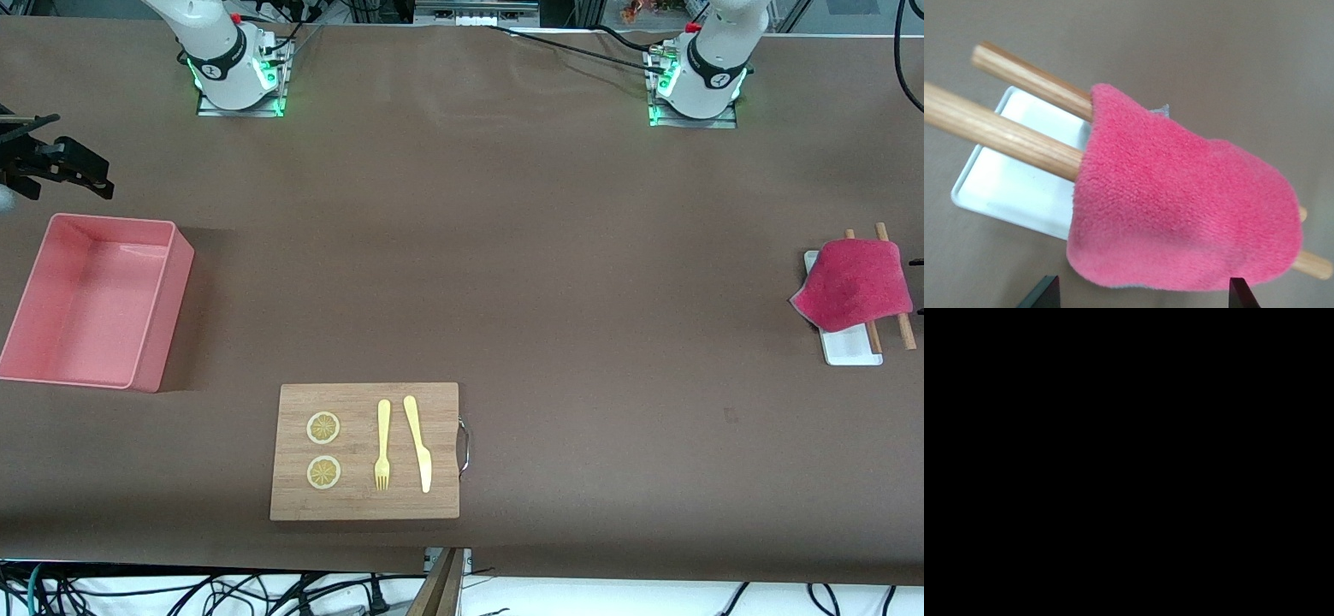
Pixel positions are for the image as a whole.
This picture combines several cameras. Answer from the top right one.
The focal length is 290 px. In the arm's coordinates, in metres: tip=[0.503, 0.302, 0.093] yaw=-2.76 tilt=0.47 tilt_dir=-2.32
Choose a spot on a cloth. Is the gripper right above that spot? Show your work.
Cloth: at (1176, 208)
Going straight down, the gripper lands at: (1137, 278)
Offset right in the picture ≈ 0.003 m
Offset up in the picture ≈ 0.043 m
Picture right, in the arm's axes = (cos(yaw), sin(yaw)) = (cos(-2.76), sin(-2.76)) = (-0.928, -0.372)
Picture up, in the arm's axes = (-sin(yaw), cos(yaw)) = (0.372, -0.928)
Move = offset right × picture right + offset up × picture up = 0.003 × (-0.928, -0.372) + 0.043 × (0.372, -0.928) = (0.013, -0.041) m
New position = tip + move = (0.503, 0.302) + (0.013, -0.041) = (0.516, 0.261) m
Distance to move = √(0.013² + (-0.041)²) = 0.043 m
Lined up (within 0.02 m)? 0.043 ≥ 0.02, so no
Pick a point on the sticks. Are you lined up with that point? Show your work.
Sticks: at (1005, 131)
Going straight down, the gripper lands at: (1137, 278)
Offset right in the picture ≈ -0.071 m
Offset up in the picture ≈ 0.076 m
Picture right, in the arm's axes = (cos(yaw), sin(yaw)) = (cos(-2.76), sin(-2.76)) = (-0.928, -0.372)
Picture up, in the arm's axes = (-sin(yaw), cos(yaw)) = (0.372, -0.928)
Move = offset right × picture right + offset up × picture up = -0.071 × (-0.928, -0.372) + 0.076 × (0.372, -0.928) = (0.094, -0.044) m
New position = tip + move = (0.503, 0.302) + (0.094, -0.044) = (0.597, 0.258) m
Distance to move = √(0.094² + (-0.044)²) = 0.104 m
Lined up (within 0.02 m)? 0.104 ≥ 0.02, so no
